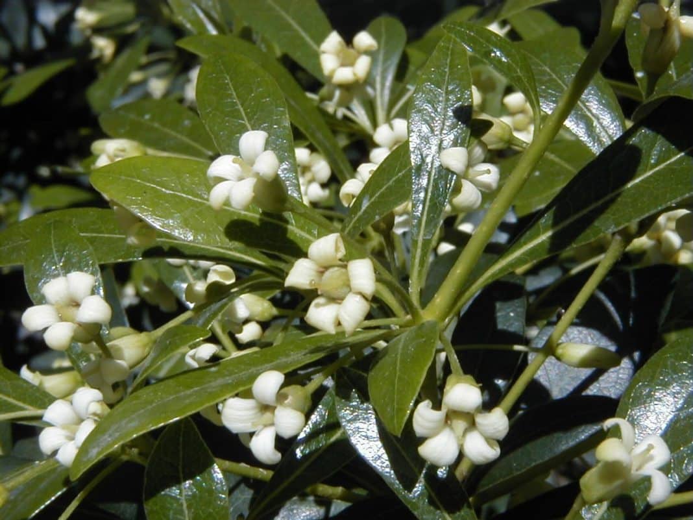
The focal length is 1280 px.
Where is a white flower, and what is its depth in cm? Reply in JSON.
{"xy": [627, 466], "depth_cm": 22.9}
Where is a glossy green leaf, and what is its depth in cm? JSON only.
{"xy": [204, 391], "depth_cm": 22.8}
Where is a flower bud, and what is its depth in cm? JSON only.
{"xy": [586, 356], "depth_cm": 25.8}
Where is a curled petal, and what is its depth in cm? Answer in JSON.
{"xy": [440, 448], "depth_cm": 22.8}
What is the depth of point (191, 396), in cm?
22.8
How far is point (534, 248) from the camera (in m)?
0.260
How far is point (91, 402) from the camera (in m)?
0.249
